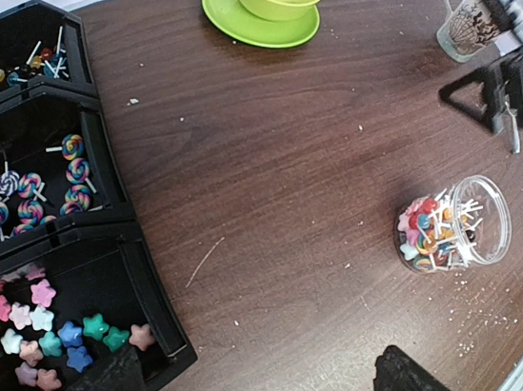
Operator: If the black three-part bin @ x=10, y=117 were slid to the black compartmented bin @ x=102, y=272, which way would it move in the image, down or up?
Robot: down
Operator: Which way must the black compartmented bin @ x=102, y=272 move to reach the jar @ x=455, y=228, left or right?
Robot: right
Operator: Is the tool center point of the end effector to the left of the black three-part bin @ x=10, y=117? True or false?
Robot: false
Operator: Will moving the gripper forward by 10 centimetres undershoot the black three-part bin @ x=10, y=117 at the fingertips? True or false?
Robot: true
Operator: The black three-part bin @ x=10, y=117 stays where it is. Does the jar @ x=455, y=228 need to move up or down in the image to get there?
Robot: up
